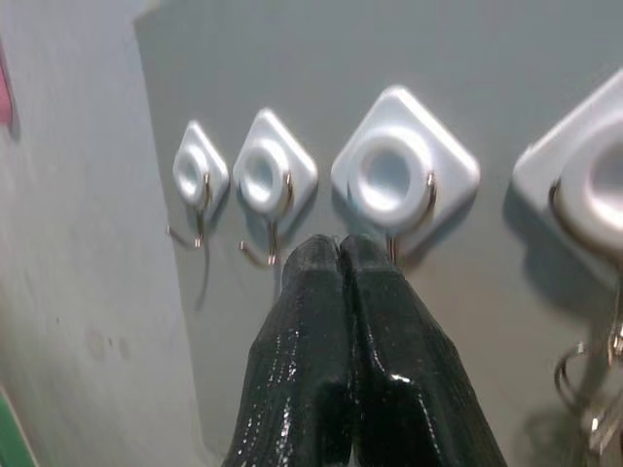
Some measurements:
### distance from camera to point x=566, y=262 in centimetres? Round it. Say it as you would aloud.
ten centimetres

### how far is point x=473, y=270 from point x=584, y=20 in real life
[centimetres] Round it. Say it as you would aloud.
seven centimetres

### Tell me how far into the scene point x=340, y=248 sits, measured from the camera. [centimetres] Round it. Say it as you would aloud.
ten centimetres

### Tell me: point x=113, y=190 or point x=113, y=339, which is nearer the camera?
point x=113, y=190

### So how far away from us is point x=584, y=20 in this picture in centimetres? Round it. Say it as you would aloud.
nine centimetres

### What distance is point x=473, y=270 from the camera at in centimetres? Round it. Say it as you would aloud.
twelve centimetres

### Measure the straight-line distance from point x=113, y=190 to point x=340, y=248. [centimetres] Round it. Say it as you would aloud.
twenty-nine centimetres

